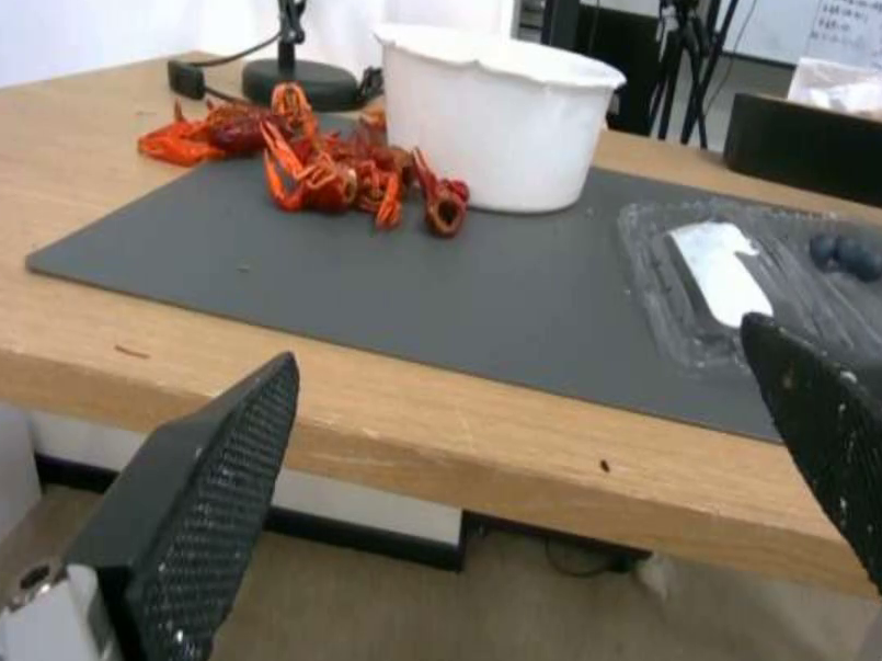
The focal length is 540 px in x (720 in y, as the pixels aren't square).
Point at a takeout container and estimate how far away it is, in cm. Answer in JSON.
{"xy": [503, 114], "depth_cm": 40.6}
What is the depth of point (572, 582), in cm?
117.5
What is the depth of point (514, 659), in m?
1.022
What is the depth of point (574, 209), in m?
0.487
